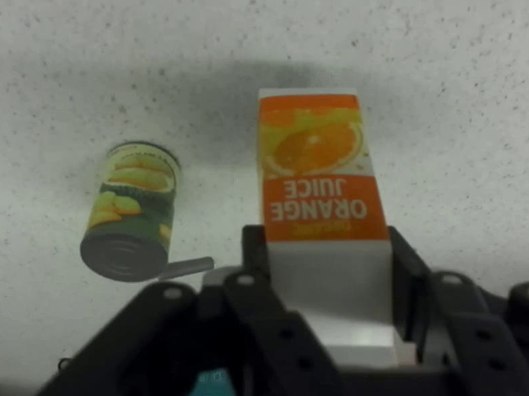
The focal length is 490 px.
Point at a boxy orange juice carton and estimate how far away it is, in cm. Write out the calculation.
Pixel: (322, 216)
Endpoints: (266, 235), (383, 219)
Apparent size = sqrt((383 - 266)^2 + (235 - 219)^2) = 118 px
Actual size ≈ 3.7 cm
Distance = focal length * actual size / apparent size = 490 * 3.7 / 118 = 15.4 cm
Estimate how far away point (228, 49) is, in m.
0.220
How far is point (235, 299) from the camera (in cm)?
11.8
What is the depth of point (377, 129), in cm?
25.0
